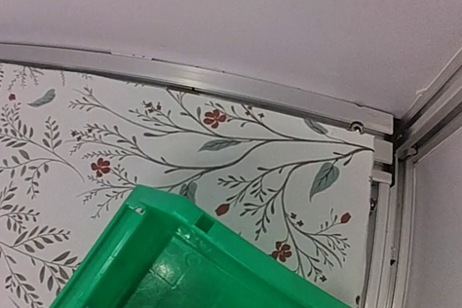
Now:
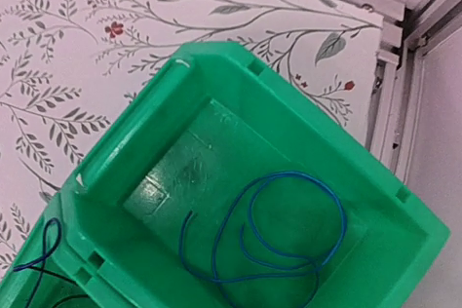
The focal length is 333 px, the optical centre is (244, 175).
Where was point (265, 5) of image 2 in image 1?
[255, 138]
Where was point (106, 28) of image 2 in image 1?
[92, 165]
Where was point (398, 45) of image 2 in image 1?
[390, 162]
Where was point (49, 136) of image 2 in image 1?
[39, 279]
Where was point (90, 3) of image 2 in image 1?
[74, 135]
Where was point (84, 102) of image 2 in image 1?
[74, 246]
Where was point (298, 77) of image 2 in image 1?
[293, 216]
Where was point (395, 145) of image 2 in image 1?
[392, 261]
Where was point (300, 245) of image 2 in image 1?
out of view
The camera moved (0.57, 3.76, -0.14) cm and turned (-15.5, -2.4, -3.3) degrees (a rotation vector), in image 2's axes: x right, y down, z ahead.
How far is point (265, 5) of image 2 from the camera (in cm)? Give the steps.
Same point in image 1: (255, 138)
Lens distortion: too large to triangulate
Depth ≈ 22.9 cm
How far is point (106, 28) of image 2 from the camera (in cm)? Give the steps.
Same point in image 1: (92, 165)
Lens distortion: too large to triangulate
Depth ≈ 22.3 cm
